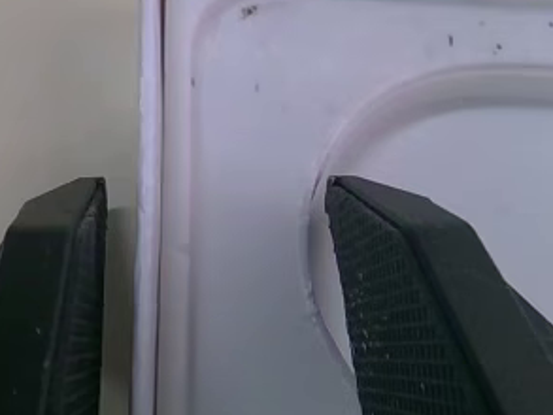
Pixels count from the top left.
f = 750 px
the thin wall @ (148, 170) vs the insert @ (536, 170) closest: the thin wall
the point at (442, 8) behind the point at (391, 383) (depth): 33 millimetres
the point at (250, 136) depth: 102 millimetres
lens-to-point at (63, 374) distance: 63 millimetres
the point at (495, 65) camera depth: 114 millimetres
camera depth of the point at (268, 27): 106 millimetres
